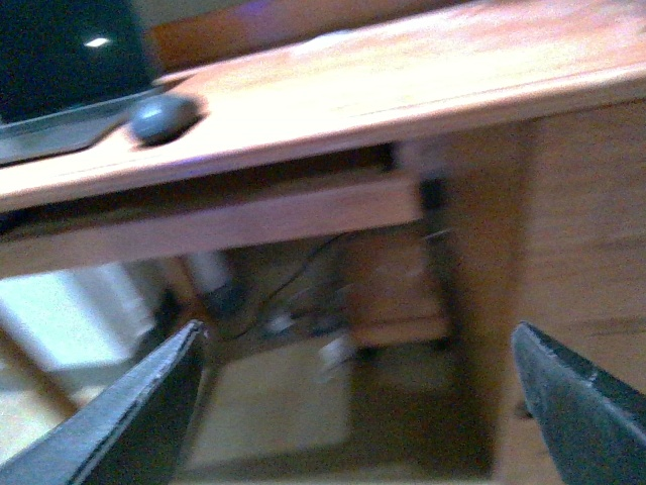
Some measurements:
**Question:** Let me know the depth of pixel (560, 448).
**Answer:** About 8.4 centimetres.

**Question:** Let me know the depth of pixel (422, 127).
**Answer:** About 32.0 centimetres.

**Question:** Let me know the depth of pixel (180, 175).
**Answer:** About 36.7 centimetres.

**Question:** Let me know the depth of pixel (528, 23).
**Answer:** About 46.1 centimetres.

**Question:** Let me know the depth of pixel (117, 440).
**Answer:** About 6.5 centimetres.

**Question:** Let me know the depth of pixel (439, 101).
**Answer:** About 32.5 centimetres.

